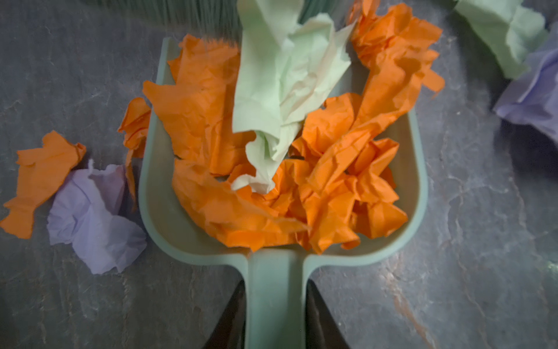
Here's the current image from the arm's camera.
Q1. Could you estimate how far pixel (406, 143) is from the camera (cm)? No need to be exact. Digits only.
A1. 9

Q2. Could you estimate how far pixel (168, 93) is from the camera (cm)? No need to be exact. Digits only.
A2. 11

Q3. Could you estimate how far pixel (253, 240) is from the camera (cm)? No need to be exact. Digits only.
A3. 8

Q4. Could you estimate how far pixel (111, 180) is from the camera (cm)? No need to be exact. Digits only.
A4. 13

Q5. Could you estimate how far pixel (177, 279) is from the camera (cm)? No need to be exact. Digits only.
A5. 13

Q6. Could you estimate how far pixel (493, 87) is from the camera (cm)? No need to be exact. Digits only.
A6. 12

